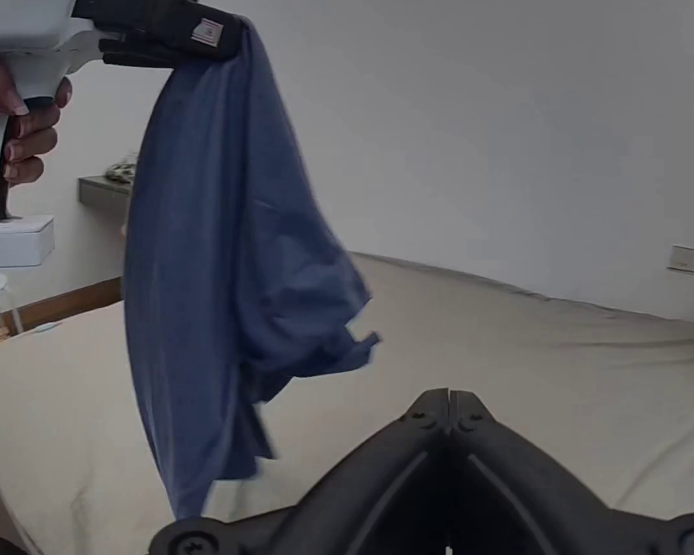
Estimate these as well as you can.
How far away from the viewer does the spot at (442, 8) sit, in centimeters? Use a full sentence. Looking through the camera, the spot at (442, 8) is about 120.8 centimetres away.
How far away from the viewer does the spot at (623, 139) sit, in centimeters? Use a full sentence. Looking through the camera, the spot at (623, 139) is about 101.2 centimetres away.
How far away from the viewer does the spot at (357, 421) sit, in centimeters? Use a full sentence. Looking through the camera, the spot at (357, 421) is about 65.9 centimetres away.
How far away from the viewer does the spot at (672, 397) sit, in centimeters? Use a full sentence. Looking through the camera, the spot at (672, 397) is about 62.4 centimetres away.
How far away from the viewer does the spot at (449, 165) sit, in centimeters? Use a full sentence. Looking through the camera, the spot at (449, 165) is about 137.3 centimetres away.
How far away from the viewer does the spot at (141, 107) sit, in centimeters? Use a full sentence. Looking through the camera, the spot at (141, 107) is about 198.5 centimetres away.
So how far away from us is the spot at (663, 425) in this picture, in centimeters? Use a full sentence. From the look of it, the spot at (663, 425) is 54.5 centimetres from the camera.
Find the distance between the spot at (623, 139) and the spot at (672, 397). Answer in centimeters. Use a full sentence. Between the spot at (623, 139) and the spot at (672, 397), the distance is 94.7 centimetres.
